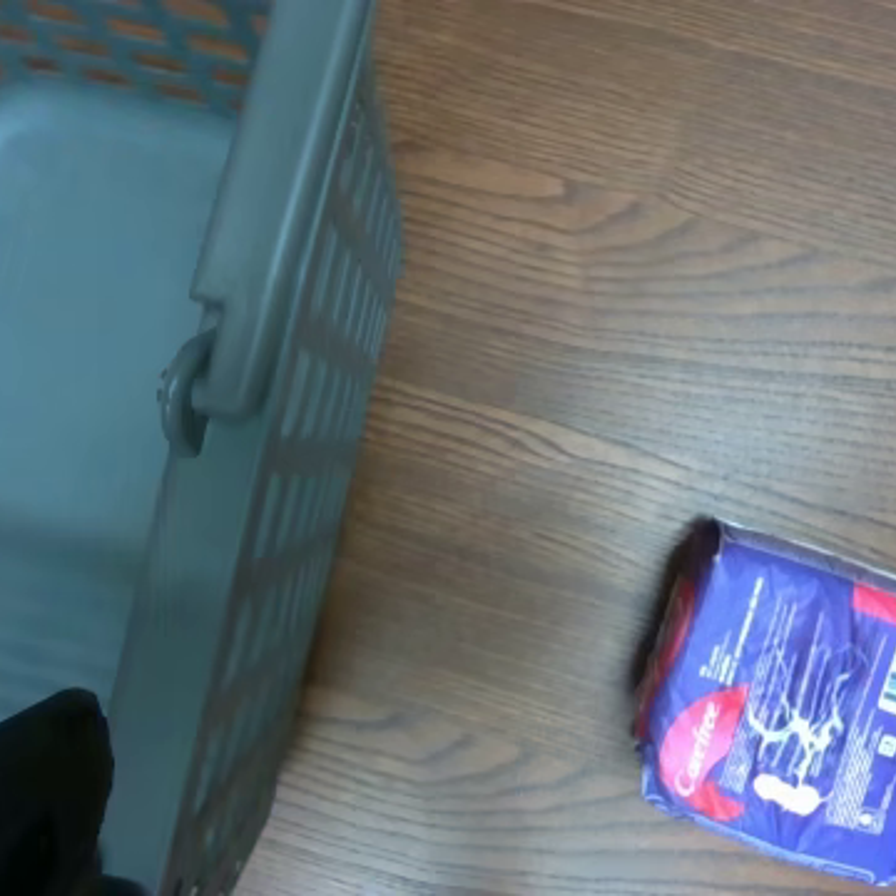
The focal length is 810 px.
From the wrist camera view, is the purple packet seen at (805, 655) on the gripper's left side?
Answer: no
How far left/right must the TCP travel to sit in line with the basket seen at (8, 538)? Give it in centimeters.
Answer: left by 26.3 centimeters
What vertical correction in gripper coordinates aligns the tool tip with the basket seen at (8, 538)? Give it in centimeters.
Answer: down by 15.0 centimeters
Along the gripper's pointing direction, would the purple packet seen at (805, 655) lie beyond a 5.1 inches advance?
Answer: yes
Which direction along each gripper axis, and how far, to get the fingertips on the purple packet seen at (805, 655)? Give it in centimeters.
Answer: right by 12.3 centimeters, down by 16.0 centimeters, forward by 20.2 centimeters
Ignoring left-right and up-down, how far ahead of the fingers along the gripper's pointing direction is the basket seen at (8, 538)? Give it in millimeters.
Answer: 279 millimeters
